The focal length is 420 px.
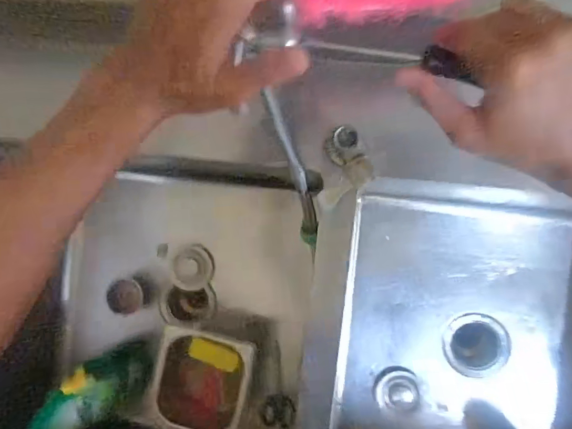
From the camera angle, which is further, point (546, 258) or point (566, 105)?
point (546, 258)

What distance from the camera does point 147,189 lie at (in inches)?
34.41

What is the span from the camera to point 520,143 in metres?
0.266

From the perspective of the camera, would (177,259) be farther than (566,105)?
Yes

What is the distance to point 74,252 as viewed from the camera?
0.802 m

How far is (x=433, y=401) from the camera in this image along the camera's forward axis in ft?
2.443

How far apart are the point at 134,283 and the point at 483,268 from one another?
65.1 centimetres

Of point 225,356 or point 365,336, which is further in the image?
point 365,336

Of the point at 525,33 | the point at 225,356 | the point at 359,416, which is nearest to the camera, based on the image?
the point at 525,33

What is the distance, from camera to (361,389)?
2.504 feet

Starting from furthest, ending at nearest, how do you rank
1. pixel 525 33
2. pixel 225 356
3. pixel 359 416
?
1. pixel 359 416
2. pixel 225 356
3. pixel 525 33

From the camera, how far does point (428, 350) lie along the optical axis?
2.480ft

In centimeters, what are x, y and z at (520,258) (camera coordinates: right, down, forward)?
(41.0, 7.7, 72.8)

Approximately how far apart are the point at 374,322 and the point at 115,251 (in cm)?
51.0

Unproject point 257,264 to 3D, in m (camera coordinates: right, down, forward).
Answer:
(-0.067, 0.118, 0.985)

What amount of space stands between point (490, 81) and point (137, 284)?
72.1 cm

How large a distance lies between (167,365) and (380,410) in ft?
1.277

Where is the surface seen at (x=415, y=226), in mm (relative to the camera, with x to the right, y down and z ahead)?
(231, 22, 745)

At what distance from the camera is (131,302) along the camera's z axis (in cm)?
79.5

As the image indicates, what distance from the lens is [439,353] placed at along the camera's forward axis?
0.749 metres

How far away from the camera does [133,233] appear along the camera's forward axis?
0.839m

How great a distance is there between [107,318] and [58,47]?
523 mm

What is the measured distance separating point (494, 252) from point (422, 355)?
226mm
